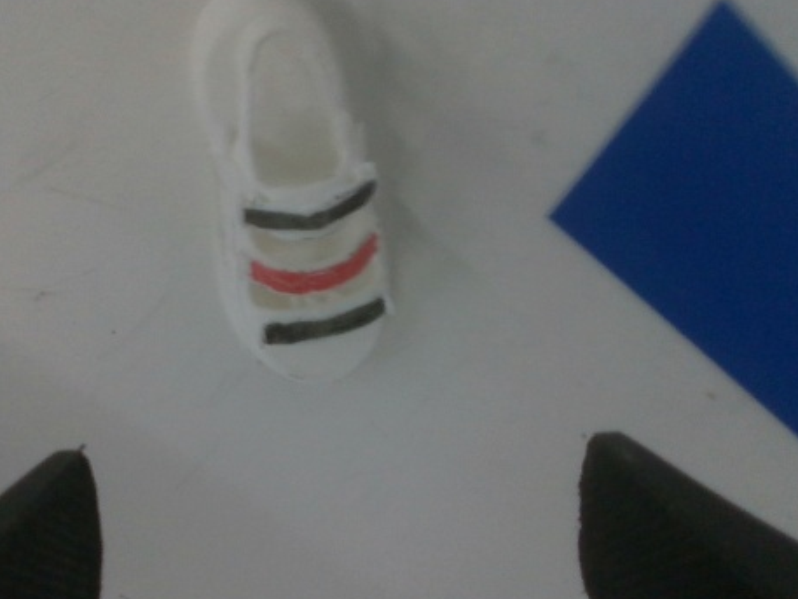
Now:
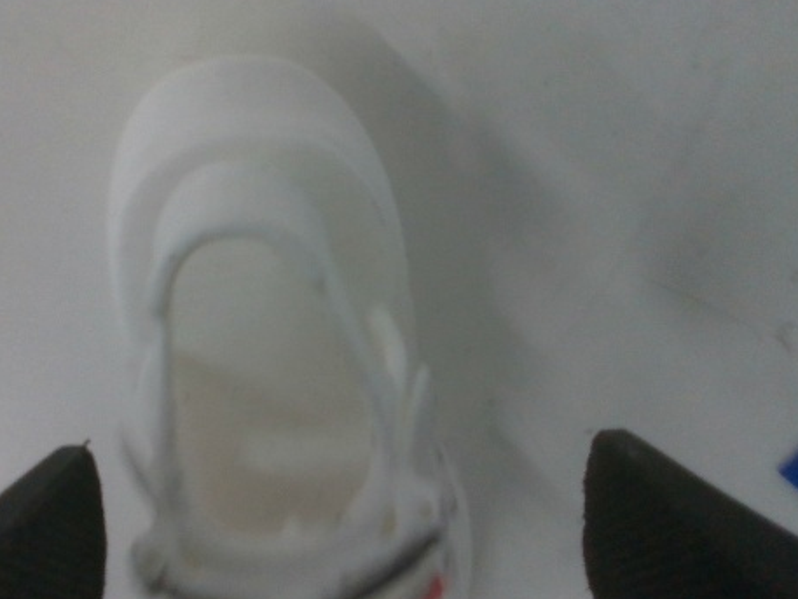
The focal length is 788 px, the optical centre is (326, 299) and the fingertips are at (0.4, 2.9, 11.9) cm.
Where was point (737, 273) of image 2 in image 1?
[510, 101]
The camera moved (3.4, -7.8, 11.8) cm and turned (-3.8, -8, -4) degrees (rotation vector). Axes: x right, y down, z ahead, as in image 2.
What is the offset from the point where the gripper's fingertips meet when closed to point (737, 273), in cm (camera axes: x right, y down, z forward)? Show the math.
Same point in image 1: (510, 101)
Lens distortion: small
Corrected for the turn = (510, 101) rotated by (3.8, 8, 4) degrees = (652, 52)
Disparity in y = 52 - 273 = -221 px
Pixels from centre = 52 - 299 = -247 px
Depth = (focal length × move down - pixels from centre × move ahead) / disparity = (788 × (-7.8) - (-247) × 11.8) / (-221) = (-6146.4 - (-2914.6)) / (-221) = -3231.8 / (-221) = 14.6 cm
Right of the camera = (x - centre x) × depth / focal length = (737 - 326) × 14.6 / 788 = 7.6 cm
Down from the camera = (y - centre y) × depth / focal length = (273 - 299) × 14.6 / 788 = -0.5 cm
Offset = (right, down, depth) - fingertips = (7.6, -0.5, 14.6) - (0.4, 2.9, 11.9) = (7.2, -3.4, 2.7) cm
Is that point where the fingertips would close? no
